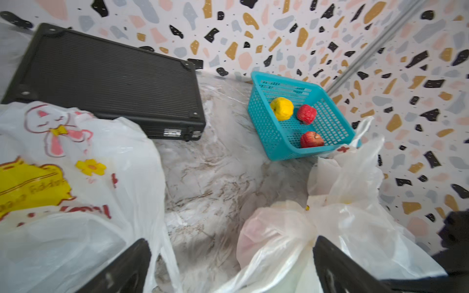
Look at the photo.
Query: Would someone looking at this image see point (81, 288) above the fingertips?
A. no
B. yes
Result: A
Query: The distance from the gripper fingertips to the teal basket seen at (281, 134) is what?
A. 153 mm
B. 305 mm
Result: B
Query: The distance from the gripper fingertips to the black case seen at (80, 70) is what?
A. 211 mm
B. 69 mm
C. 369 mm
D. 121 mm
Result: C
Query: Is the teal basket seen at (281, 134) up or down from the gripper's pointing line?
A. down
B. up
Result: A
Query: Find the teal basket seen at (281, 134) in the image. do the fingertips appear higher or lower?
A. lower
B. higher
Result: A
